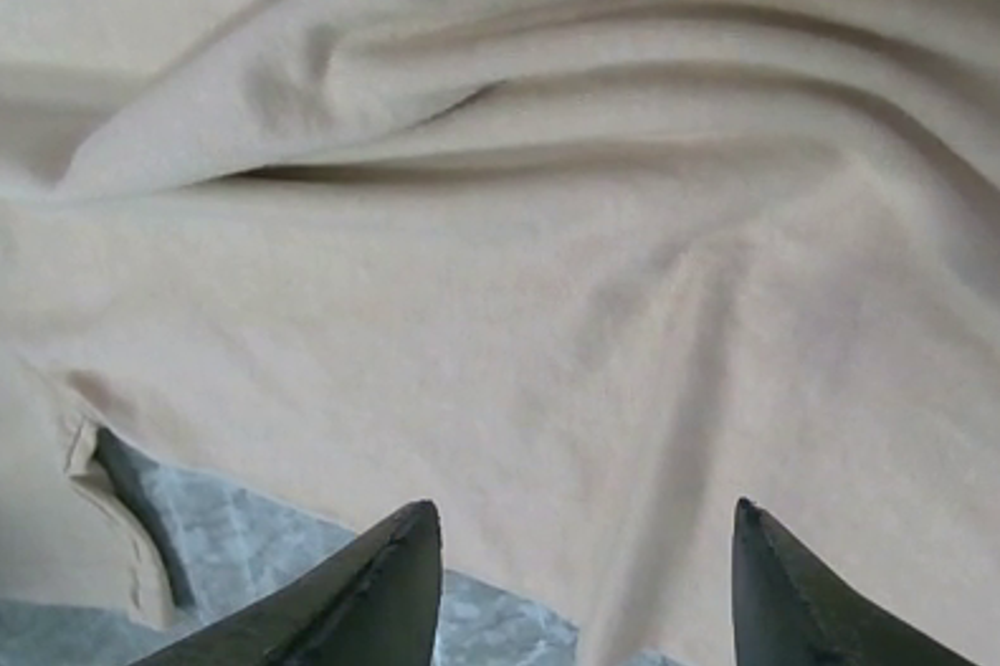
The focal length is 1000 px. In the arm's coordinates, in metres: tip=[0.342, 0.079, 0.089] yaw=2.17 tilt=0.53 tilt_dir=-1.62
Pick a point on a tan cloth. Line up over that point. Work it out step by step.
Tan cloth: at (905, 173)
Where the gripper would land: (750, 312)
Gap right in the picture ≈ 0.027 m
Gap up in the picture ≈ 0.034 m
Picture right, in the arm's axes = (cos(yaw), sin(yaw)) = (cos(2.17), sin(2.17)) = (-0.564, 0.826)
Picture up, in the arm's axes = (-sin(yaw), cos(yaw)) = (-0.826, -0.564)
Move = gap right × picture right + gap up × picture up = 0.027 × (-0.564, 0.826) + 0.034 × (-0.826, -0.564) = (-0.043, 0.003) m
Target = tip + move = (0.342, 0.079) + (-0.043, 0.003) = (0.299, 0.082) m
Length of the move = √((-0.043)² + 0.003²) = 0.043 m
Lined up before the move (within 0.02 m)? 0.043 ≥ 0.02, so no
